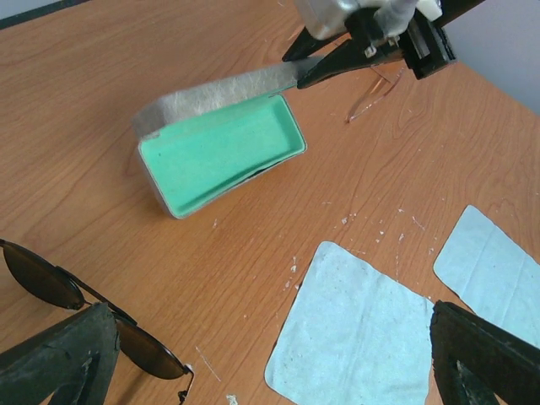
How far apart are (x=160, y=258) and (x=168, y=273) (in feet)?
0.045

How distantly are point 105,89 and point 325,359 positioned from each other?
320mm

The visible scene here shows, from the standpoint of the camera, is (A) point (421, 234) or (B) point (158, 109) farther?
(A) point (421, 234)

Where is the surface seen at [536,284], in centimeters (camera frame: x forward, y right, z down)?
(38.1, 31.4, 9.5)

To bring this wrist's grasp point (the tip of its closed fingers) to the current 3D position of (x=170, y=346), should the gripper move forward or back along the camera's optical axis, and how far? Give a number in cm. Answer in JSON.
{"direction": "forward", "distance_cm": 13.7}

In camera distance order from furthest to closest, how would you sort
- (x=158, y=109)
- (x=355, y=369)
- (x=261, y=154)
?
1. (x=261, y=154)
2. (x=355, y=369)
3. (x=158, y=109)

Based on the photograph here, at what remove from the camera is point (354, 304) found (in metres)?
0.295

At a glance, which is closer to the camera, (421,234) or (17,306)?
(17,306)

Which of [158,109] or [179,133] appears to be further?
[179,133]

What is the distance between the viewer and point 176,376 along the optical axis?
20.6 centimetres

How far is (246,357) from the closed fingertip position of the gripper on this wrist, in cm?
17.1

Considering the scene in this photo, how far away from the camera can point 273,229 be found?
30.7cm

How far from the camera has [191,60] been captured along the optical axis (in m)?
0.385

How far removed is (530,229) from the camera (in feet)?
1.409

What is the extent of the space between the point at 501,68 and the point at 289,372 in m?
0.693

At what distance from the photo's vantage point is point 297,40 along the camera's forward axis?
0.245 metres

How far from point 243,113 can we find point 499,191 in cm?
38.3

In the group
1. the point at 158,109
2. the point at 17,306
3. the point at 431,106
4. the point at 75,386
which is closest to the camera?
the point at 75,386

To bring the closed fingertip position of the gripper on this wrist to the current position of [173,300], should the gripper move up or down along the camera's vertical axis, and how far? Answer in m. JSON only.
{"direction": "down", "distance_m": 0.038}

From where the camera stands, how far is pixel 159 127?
19.3 centimetres

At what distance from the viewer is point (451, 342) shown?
0.082 m

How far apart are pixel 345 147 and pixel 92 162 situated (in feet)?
0.888

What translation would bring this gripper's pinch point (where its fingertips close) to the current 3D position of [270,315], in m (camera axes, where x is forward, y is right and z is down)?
(0.171, 0.001, 0.055)

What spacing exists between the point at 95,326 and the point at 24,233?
0.204m

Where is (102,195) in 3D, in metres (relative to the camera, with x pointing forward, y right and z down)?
(0.271, -0.136, -0.007)

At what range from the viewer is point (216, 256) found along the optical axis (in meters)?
0.276

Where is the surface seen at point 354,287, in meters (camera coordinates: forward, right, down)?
(0.303, 0.081, 0.077)
